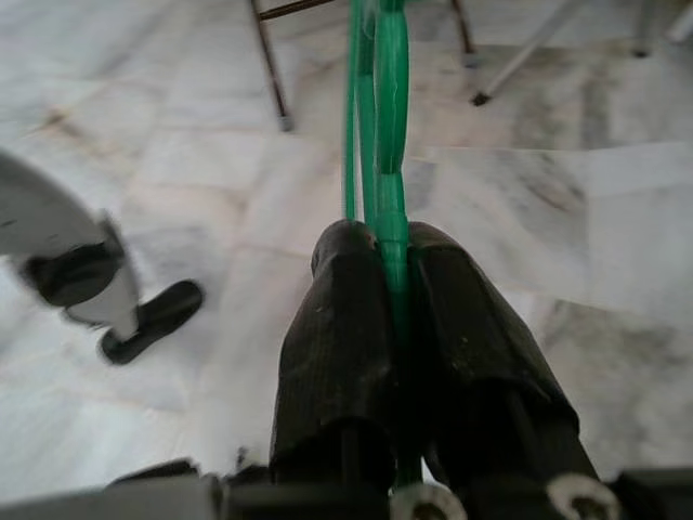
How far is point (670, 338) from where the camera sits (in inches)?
31.24

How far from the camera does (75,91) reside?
983mm

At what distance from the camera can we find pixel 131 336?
0.718m

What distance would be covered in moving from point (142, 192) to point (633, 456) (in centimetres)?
100.6

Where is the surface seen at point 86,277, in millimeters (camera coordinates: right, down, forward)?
(-263, 23, 440)

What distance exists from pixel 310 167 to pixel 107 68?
0.547m

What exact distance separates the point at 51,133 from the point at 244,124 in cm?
41.4

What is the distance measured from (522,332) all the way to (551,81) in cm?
111.4

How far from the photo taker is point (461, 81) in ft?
3.288

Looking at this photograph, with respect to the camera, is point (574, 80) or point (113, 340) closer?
point (113, 340)

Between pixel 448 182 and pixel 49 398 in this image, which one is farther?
pixel 448 182

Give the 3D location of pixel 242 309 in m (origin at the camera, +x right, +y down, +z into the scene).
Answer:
(-0.190, 0.098, 0.795)

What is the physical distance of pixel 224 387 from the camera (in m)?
0.739

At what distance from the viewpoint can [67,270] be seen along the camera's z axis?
0.421m

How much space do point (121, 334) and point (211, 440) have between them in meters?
0.223

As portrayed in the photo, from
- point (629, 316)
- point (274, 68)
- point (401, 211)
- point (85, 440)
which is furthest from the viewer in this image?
point (274, 68)

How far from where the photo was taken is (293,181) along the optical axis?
899 mm

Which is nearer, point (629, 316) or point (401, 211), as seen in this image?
point (401, 211)

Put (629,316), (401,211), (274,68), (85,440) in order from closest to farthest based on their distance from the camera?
1. (401,211)
2. (85,440)
3. (629,316)
4. (274,68)

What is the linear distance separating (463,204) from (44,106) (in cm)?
93.4

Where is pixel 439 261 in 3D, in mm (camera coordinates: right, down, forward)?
(15, 1, 71)

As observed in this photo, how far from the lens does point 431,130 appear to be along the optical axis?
94.7cm

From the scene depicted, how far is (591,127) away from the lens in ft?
3.134
